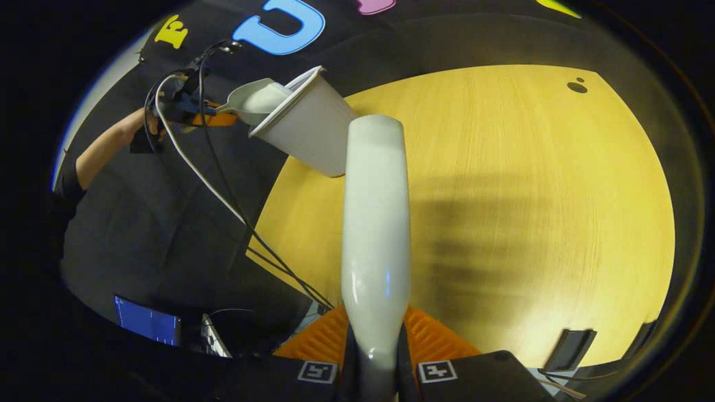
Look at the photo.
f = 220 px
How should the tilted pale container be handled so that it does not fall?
It should be supported firmly by its sides and set upright gently on a stable surface.
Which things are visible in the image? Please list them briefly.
Wooden table, pale container, grippers, cables, a person's arm, colourful letters
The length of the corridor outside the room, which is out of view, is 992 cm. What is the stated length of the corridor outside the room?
The stated length of the corridor is 992 cm.
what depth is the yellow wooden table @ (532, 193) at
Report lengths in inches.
about 9.9 inches
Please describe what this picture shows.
A wide-angle gripper camera view shows a pale, smooth object held between orange fingers above a light wooden table, while a person at the left operates another gripper near a tilted pale container.
